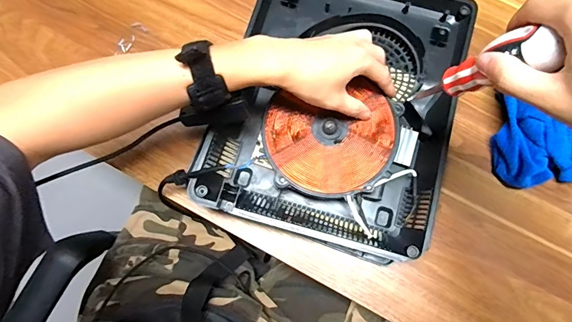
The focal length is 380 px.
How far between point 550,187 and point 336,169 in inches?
11.18

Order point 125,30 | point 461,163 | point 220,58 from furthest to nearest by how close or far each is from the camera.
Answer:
1. point 125,30
2. point 461,163
3. point 220,58

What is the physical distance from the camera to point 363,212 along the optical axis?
0.445 meters

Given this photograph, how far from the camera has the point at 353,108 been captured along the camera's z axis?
16.36 inches

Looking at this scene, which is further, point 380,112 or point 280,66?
point 380,112

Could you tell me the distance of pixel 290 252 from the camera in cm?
47.7

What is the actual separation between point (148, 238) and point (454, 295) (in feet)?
1.567

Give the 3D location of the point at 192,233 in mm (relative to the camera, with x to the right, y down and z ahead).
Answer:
(-157, 123, 658)

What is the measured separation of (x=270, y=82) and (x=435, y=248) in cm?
28.9

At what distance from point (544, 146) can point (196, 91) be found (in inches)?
15.67

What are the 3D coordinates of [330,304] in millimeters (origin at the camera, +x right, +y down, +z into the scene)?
(75, 235, 618)

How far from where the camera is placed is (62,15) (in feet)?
1.834

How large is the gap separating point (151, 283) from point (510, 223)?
53.4 cm

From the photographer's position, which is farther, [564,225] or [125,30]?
[125,30]

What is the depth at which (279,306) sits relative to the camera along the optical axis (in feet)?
2.054

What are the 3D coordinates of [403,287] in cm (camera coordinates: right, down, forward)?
(14.2, 15.2, 45.1)

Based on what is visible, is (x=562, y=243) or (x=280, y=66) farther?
(x=562, y=243)

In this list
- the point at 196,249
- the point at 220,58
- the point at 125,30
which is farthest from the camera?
the point at 196,249

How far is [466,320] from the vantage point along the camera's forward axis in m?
0.444

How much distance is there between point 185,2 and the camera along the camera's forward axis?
1.804 ft

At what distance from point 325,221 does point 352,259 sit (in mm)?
57

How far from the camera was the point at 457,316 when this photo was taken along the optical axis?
1.458 feet

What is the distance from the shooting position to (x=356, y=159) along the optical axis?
0.434 metres
